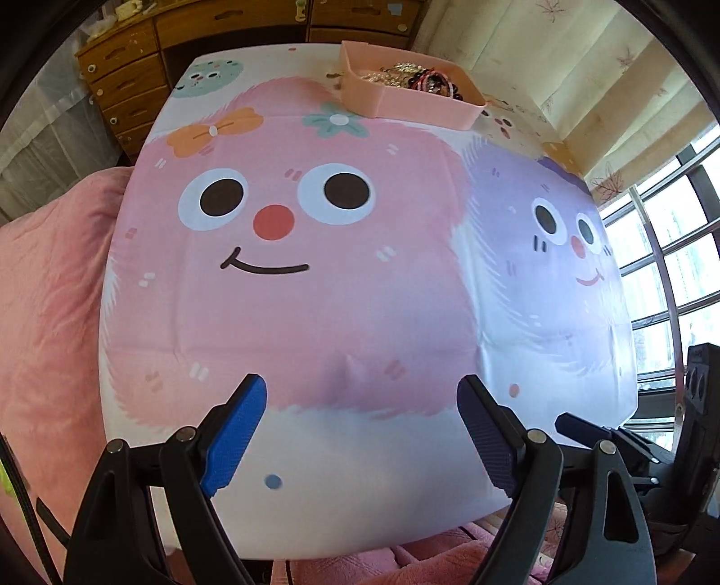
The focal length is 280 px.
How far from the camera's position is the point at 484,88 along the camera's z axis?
13.50 inches

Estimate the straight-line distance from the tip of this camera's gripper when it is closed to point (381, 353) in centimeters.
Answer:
7.3

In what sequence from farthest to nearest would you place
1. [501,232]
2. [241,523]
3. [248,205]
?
1. [501,232]
2. [248,205]
3. [241,523]

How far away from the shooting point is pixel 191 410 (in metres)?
0.167

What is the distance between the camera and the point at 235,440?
0.261 feet

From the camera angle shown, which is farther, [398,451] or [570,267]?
[570,267]

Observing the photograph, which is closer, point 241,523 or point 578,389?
point 241,523

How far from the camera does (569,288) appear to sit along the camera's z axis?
0.256 meters

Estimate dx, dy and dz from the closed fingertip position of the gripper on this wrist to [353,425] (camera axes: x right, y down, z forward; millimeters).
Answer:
(-3, 51, 55)

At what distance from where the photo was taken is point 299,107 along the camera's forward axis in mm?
250

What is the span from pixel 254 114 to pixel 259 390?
0.957 ft

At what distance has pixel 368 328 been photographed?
204 mm

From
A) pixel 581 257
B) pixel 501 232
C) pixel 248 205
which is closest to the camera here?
pixel 248 205

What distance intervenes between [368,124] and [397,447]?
0.314m

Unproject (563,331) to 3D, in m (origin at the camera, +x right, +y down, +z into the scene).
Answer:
(0.222, 0.029, 0.239)

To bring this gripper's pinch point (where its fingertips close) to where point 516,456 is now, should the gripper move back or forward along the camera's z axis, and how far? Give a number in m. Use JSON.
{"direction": "back", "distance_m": 0.068}

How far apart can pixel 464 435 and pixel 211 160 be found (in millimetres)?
338

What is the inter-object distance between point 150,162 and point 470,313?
359 mm

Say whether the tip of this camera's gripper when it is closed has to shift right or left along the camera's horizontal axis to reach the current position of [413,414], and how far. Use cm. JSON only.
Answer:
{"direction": "right", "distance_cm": 4.1}

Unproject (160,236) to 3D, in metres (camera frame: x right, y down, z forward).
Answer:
(-0.172, -0.060, 0.191)

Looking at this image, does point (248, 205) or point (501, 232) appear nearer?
point (248, 205)

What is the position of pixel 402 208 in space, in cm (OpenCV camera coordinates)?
(3.9, -8.6, 23.5)

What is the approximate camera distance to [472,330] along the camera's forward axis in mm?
218

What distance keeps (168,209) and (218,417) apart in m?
0.213

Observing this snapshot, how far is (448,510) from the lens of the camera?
0.179 metres

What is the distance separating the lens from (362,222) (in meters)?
0.224

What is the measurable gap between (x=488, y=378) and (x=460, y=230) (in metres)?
0.136
